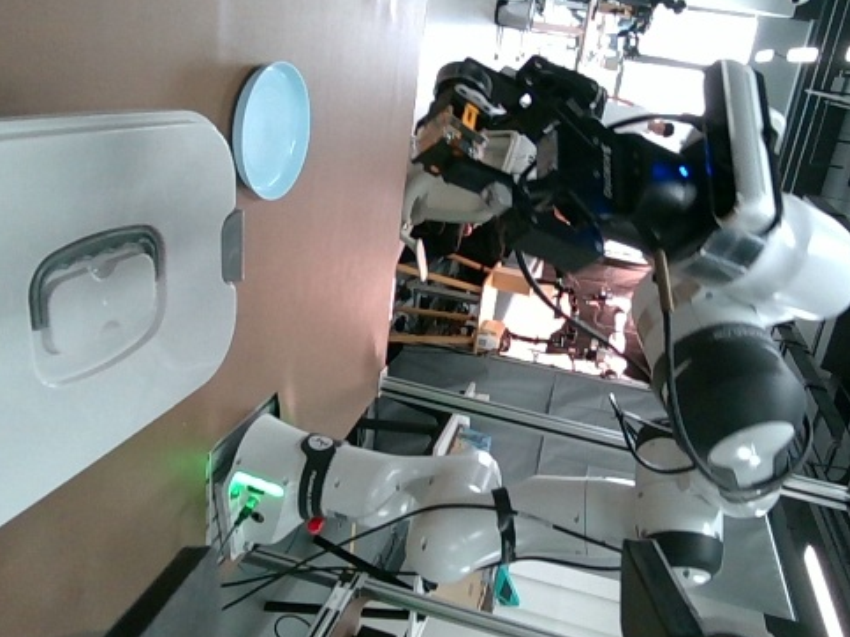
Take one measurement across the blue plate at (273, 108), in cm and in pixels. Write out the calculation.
Physical size ~ 17.8 cm
Edge pixels: (271, 65), (271, 199)
Size in pixels = 199 - 65 = 134 px
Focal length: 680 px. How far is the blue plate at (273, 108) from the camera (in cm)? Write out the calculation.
Depth = focal length * physical size / size in pixels = 680 * 17.8 / 134 = 90.3 cm
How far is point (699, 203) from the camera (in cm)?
42.1
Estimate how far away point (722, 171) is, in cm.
41.0
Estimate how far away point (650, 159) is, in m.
0.421
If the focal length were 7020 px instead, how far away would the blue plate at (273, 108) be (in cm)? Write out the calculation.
Depth = focal length * physical size / size in pixels = 7020 * 17.8 / 134 = 932.5 cm
